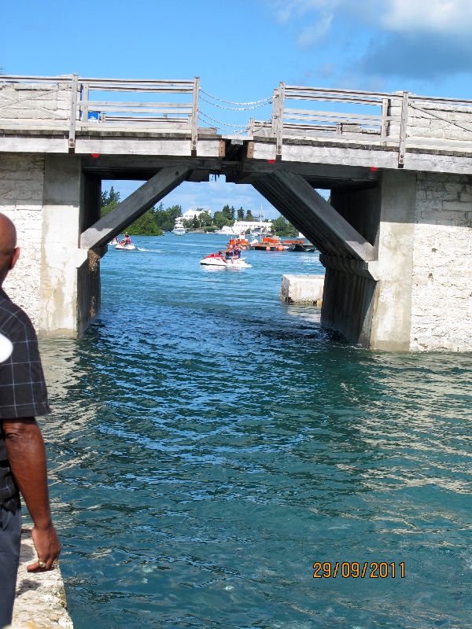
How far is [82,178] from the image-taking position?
17484 mm

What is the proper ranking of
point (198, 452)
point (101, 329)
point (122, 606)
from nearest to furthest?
1. point (122, 606)
2. point (198, 452)
3. point (101, 329)

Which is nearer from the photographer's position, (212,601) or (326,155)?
(212,601)

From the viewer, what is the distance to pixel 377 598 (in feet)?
19.7

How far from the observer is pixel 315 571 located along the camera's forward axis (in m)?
6.41

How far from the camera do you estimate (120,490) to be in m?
8.13

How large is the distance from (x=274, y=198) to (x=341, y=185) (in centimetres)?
182

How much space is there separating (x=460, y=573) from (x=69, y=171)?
41.2 ft

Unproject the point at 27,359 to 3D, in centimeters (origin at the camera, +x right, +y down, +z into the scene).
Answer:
(-91, 20, 335)

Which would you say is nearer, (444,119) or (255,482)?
(255,482)

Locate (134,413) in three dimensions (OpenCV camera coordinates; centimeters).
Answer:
(-152, 149, 1144)

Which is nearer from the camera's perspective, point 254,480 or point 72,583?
point 72,583

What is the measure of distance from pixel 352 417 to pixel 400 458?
2085 millimetres

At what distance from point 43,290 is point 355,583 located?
1187 cm

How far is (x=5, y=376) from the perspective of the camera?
333cm

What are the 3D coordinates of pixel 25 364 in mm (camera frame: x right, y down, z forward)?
(-920, 218, 3340)

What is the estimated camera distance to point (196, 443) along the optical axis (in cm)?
1003

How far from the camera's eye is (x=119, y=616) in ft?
18.3

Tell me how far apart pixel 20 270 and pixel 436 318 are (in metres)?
9.21

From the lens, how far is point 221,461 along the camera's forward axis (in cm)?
929

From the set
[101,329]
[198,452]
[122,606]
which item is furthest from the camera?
[101,329]

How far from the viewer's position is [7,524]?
3.42 metres

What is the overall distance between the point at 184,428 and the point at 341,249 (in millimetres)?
9482
